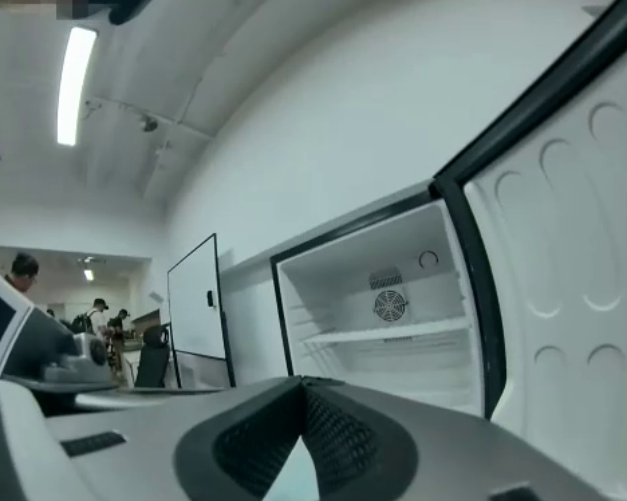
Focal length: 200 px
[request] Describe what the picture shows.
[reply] A gripper is in front of an open, mostly empty white fridge or freezer in a white-walled room, with a whiteboard and several people in the background.
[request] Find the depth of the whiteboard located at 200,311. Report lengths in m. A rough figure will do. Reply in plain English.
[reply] I'd estimate 1.4 m.
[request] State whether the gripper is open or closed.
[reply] The gripper looks closed, with its fingertips meeting.
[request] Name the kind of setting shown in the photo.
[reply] An indoor workspace with white walls
